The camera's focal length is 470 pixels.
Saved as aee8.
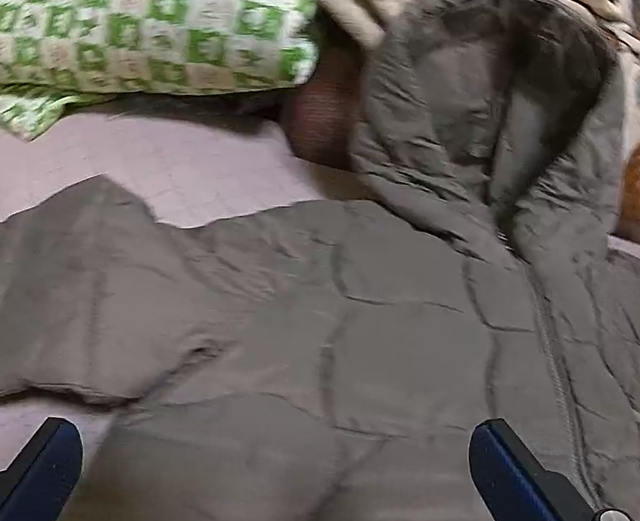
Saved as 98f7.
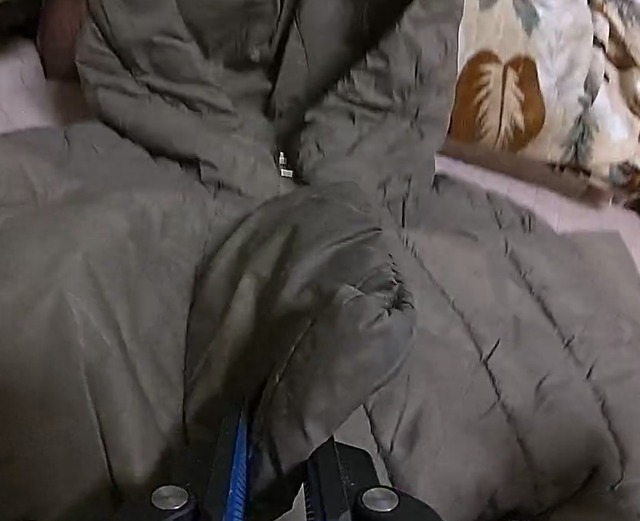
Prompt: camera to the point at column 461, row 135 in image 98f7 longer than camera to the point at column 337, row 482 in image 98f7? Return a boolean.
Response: true

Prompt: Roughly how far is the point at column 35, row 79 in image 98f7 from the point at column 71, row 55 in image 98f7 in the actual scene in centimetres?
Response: 4.0cm

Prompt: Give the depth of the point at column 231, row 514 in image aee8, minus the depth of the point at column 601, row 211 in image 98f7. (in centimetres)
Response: -41.6cm

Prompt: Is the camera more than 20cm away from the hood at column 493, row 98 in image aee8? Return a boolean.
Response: true

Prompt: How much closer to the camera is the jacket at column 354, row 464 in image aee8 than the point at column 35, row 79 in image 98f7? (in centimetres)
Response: 15.5cm

